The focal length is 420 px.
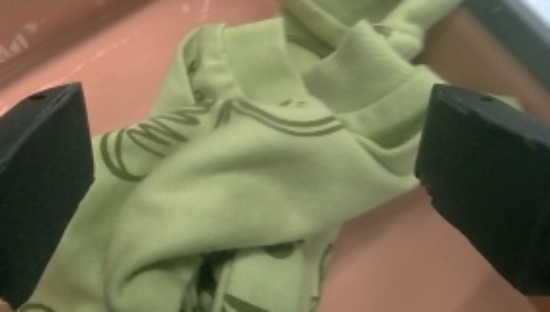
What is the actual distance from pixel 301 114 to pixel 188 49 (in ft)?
0.176

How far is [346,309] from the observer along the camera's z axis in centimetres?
17.6

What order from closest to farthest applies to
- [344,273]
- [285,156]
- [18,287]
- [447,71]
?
[18,287]
[285,156]
[447,71]
[344,273]

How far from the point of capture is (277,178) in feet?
0.399

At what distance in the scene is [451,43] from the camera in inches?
5.60

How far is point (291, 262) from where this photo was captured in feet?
0.430

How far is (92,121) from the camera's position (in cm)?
18.9

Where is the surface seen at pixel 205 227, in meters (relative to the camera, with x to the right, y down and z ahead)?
(-0.018, 0.018, 0.109)

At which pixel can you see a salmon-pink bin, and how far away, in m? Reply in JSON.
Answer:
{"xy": [106, 2], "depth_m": 0.198}

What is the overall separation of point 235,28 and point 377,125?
61mm

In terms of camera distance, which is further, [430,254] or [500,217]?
[430,254]

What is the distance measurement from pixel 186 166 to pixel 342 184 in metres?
0.045

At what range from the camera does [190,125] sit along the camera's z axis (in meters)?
0.126

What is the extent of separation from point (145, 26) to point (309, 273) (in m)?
0.144

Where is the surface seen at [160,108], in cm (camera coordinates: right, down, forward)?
(-4.0, -1.7, 14.6)

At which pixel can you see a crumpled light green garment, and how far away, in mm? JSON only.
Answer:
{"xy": [252, 197], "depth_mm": 119}

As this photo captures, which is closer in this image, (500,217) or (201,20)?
(500,217)

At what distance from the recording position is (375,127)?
0.126m

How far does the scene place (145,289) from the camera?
3.98 inches
